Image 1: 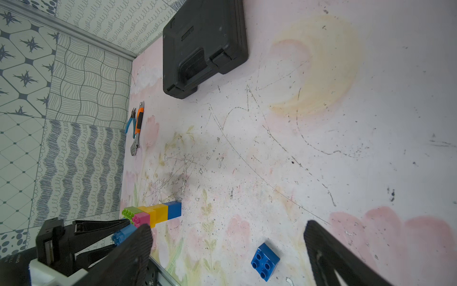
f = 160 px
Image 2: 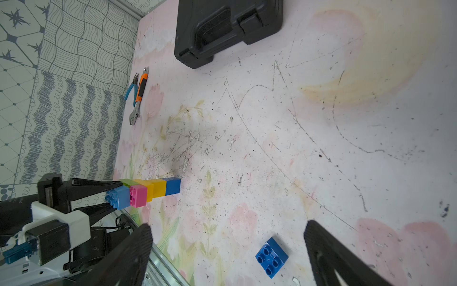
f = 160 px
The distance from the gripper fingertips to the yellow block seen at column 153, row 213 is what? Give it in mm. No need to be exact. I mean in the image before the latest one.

The separation between the fingertips and the yellow block seen at column 153, row 213 measures 318 millimetres.

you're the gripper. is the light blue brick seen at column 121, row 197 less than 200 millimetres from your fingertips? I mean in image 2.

No

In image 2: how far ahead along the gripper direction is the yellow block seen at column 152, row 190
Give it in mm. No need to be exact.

The approach-axis offset between the TCP and the yellow block seen at column 152, row 190 is 183 millimetres.

